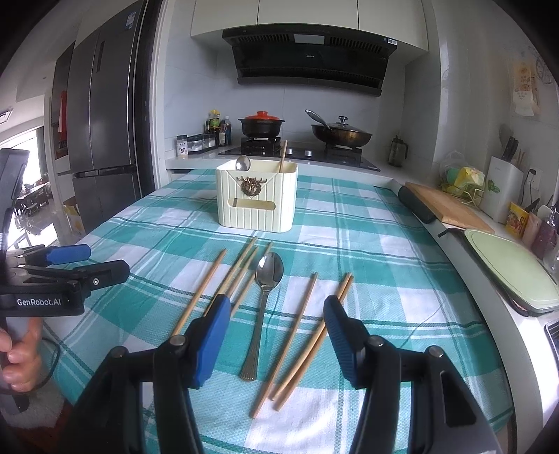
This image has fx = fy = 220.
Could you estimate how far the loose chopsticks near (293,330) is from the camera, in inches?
9.5 inches
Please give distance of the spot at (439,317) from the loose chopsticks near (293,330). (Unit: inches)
9.1 inches
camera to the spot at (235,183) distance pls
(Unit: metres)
0.402 metres
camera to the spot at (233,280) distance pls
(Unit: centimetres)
31.3 centimetres
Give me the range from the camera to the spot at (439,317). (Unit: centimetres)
24.4 centimetres
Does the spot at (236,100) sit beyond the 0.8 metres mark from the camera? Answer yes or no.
yes
